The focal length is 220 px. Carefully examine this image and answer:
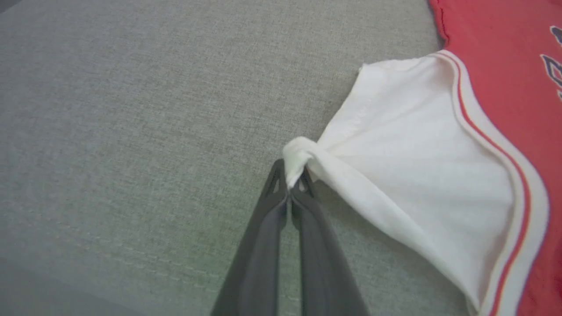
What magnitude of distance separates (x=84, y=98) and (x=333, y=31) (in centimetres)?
19.2

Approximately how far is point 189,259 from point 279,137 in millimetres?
89

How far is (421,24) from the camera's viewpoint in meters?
0.19

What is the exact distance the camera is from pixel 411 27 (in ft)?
0.62

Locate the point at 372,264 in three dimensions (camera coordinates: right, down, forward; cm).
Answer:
(5.3, 6.5, 12.1)

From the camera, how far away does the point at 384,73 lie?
0.16m

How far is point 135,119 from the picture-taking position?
13.7 centimetres

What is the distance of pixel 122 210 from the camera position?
0.391 feet

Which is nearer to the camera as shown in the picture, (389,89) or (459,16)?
(389,89)

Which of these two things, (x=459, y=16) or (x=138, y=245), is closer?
(x=138, y=245)

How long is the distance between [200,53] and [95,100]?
3.06 inches

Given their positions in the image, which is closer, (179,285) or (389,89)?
(179,285)

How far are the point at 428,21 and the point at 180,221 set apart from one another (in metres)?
0.27

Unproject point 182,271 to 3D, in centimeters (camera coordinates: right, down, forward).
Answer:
(-5.2, 6.5, 11.4)

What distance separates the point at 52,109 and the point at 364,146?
0.674 ft

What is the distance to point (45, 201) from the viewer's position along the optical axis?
4.63 inches

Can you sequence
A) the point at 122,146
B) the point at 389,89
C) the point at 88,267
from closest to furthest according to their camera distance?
the point at 88,267, the point at 122,146, the point at 389,89

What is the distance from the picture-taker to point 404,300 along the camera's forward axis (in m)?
0.12

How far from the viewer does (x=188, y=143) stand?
0.14 m

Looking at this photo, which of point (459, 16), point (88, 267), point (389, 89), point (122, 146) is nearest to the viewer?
point (88, 267)

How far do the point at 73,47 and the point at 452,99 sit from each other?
11.52 inches

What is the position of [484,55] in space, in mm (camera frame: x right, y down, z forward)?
(183, -84, 182)

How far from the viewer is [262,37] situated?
17.0 cm
